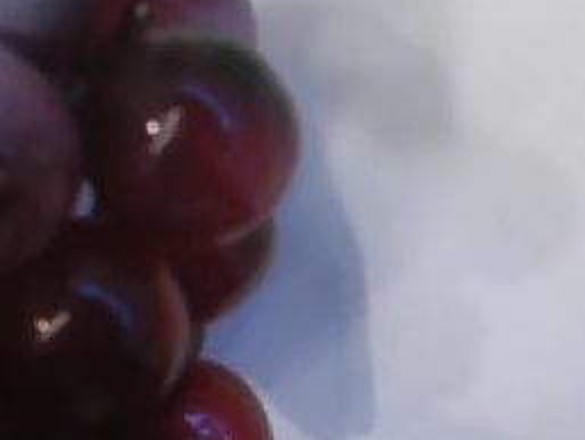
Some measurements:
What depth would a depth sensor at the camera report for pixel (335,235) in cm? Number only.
13.9

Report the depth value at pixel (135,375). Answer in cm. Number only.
9.5

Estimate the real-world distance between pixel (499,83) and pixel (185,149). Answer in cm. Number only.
5.7

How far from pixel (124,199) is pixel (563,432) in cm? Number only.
7.4

